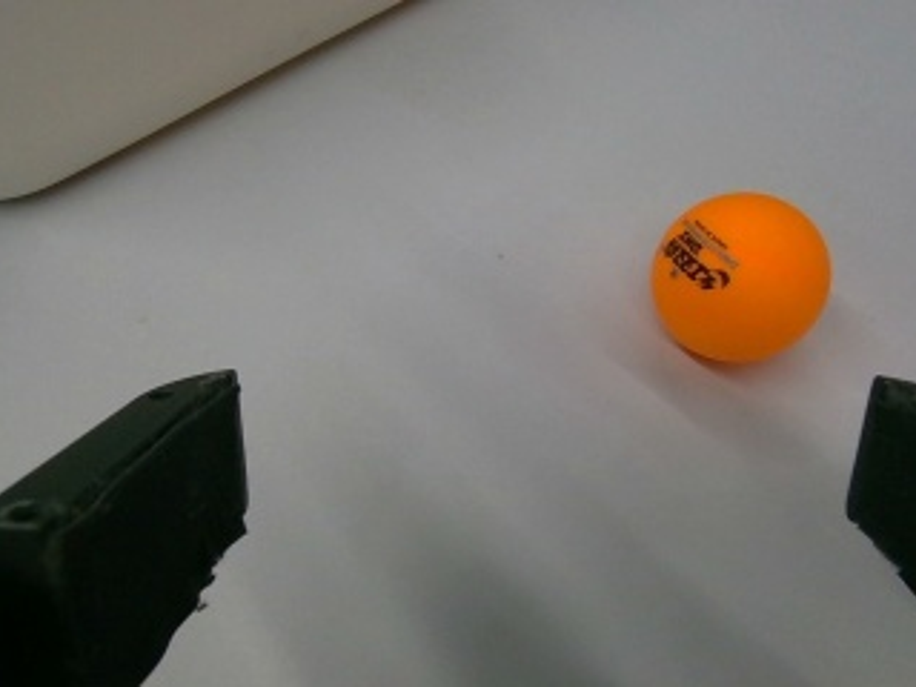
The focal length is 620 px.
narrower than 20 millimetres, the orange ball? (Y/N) N.
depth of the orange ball Approx. 131 millimetres.
